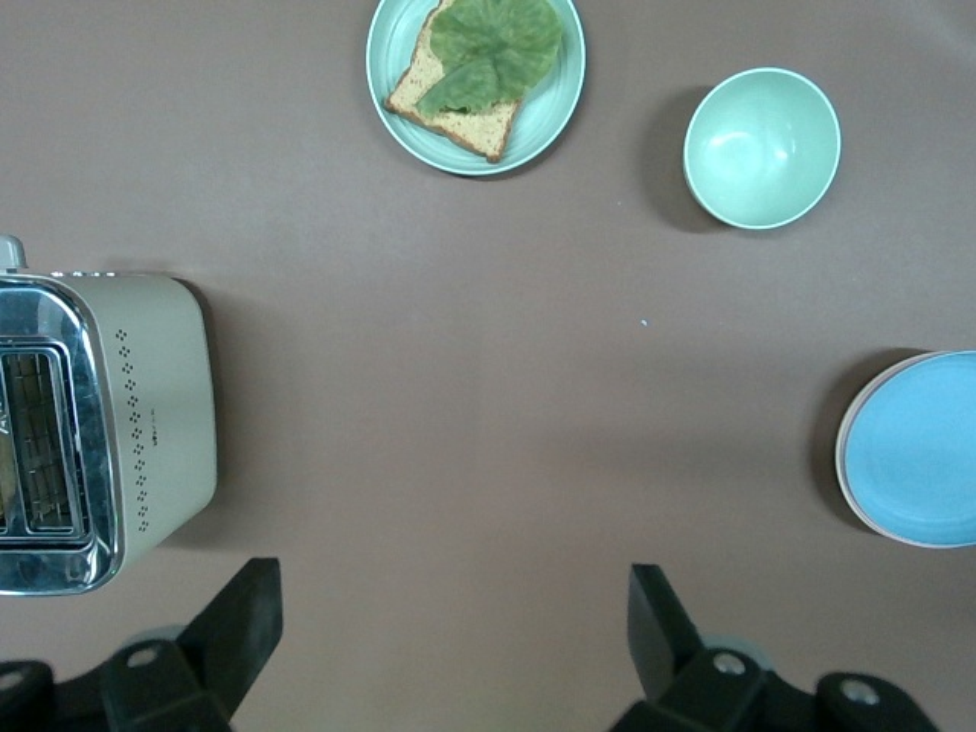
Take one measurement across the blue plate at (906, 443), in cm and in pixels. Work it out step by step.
Physical span ≈ 18.6 cm
Opposite edges: (905, 360), (905, 542)
Span in the image = 542 - 360 = 182 px
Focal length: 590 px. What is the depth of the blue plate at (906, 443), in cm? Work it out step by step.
Distance from the camera = focal length * physical span / span in the image = 590 * 18.6 / 182 = 60.3 cm
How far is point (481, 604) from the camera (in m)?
0.64
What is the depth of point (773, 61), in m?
0.55
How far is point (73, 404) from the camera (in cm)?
43.4
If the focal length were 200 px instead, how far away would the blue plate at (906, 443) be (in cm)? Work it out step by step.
Distance from the camera = focal length * physical span / span in the image = 200 * 18.6 / 182 = 20.4 cm
